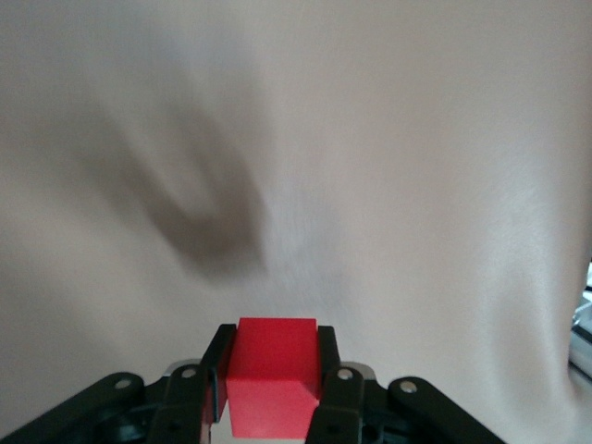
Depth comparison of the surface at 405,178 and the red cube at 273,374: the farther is the surface at 405,178.
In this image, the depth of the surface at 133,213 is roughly 17.6 cm.
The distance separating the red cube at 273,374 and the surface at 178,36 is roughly 14.2 cm.
